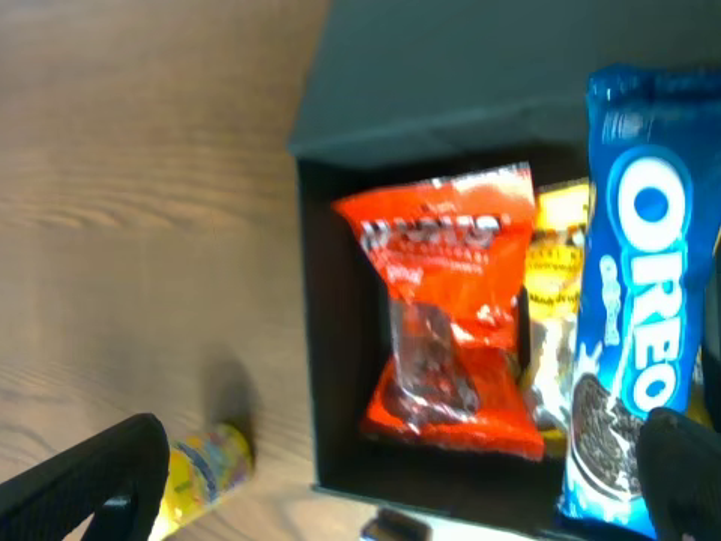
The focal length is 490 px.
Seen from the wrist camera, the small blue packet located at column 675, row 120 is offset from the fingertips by 9.4 cm to the right.
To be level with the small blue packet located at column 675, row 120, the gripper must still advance 10.1 cm.
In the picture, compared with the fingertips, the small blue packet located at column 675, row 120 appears higher.
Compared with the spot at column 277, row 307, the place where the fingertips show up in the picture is lower.
